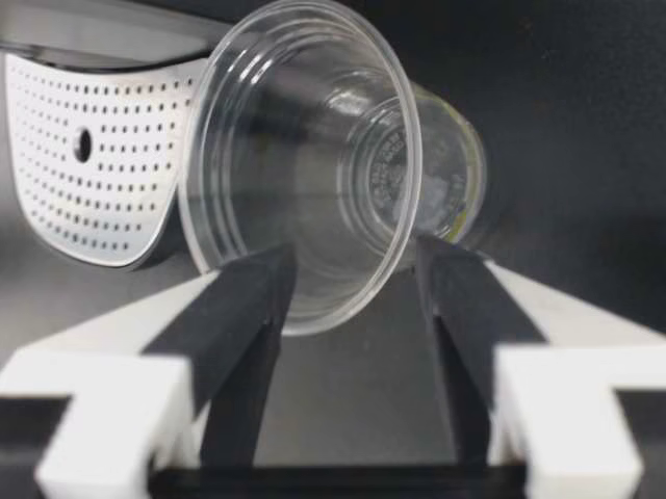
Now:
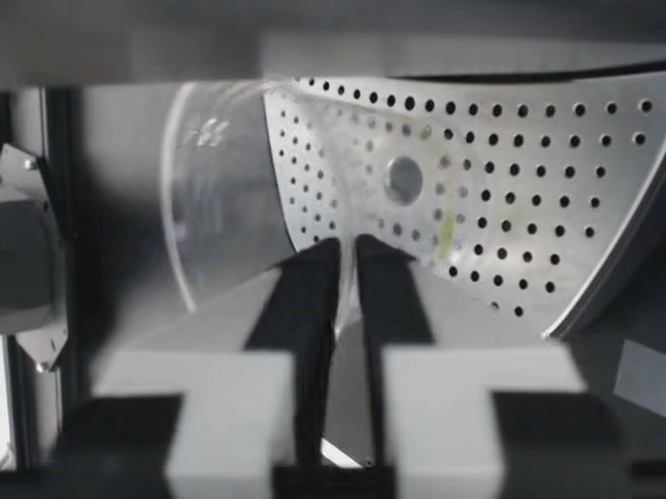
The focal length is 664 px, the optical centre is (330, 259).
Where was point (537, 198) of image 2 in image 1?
[148, 148]
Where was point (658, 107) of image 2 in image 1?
[194, 83]
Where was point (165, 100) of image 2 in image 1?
out of view
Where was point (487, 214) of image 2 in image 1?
[123, 162]
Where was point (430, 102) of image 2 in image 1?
[96, 88]
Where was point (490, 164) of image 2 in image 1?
[127, 129]
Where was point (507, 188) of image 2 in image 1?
[132, 143]
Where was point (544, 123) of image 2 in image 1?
[148, 97]
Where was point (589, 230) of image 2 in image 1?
[168, 164]
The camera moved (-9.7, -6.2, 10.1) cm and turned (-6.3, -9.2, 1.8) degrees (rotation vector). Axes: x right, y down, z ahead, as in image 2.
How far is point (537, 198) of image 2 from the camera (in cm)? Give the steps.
In image 1: (148, 148)
Lens distortion: small
With the camera's turn undone = (148, 148) rotated by (6.3, 9.2, -1.8) degrees = (251, 80)
Disparity in x = 251 - 537 = -286 px
Pixels from centre = 251 - 330 = -79 px
Depth = (focal length * move right - pixels from centre * move ahead) / disparity = (664 * (-9.7) - (-79) * 10.1) / (-286) = (-6440.8 - (-797.9)) / (-286) = -5642.9 / (-286) = 19.7 cm
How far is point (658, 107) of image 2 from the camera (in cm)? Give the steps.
In image 1: (194, 83)
Lens distortion: small
With the camera's turn undone = (194, 83) rotated by (6.3, 9.2, -1.8) degrees = (293, 9)
Disparity in x = 293 - 658 = -365 px
Pixels from centre = 293 - 330 = -37 px
Depth = (focal length * move right - pixels from centre * move ahead) / disparity = (664 * (-9.7) - (-37) * 10.1) / (-365) = (-6440.8 - (-373.7)) / (-365) = -6067.1 / (-365) = 16.6 cm
